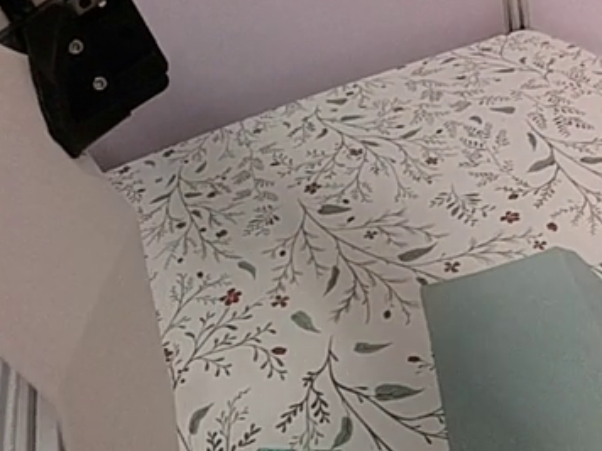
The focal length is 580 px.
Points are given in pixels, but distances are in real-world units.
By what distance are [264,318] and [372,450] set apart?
0.502 ft

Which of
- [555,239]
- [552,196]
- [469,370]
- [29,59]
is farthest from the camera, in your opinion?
[552,196]

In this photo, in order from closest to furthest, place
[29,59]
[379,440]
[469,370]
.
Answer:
[29,59]
[379,440]
[469,370]

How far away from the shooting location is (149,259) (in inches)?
21.92

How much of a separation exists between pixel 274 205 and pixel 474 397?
305 millimetres

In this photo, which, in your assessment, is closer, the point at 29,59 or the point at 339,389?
the point at 29,59

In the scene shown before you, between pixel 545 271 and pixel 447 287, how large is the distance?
77 millimetres

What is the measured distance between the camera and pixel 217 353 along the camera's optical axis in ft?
1.42

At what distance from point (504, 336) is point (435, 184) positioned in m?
0.21

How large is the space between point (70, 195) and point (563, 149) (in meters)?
0.51

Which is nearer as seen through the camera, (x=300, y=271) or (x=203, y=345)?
(x=203, y=345)

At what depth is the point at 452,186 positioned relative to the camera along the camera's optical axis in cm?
53.7

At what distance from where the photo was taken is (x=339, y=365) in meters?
0.40

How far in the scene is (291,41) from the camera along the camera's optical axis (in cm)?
80.1

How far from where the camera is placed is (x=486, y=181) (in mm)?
530

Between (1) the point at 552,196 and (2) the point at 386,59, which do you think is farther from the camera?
(2) the point at 386,59

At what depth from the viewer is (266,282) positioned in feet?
1.60

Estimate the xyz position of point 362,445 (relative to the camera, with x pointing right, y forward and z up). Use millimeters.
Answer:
(37, 339, -136)

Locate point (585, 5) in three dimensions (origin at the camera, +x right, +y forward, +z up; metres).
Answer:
(0.406, 0.713, 0.313)

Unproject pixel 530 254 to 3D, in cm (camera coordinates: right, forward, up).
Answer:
(18.2, 43.5, -2.4)

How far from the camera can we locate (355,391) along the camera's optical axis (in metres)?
0.37

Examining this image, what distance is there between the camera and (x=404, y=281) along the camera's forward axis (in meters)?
0.45

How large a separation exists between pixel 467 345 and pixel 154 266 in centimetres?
30.9
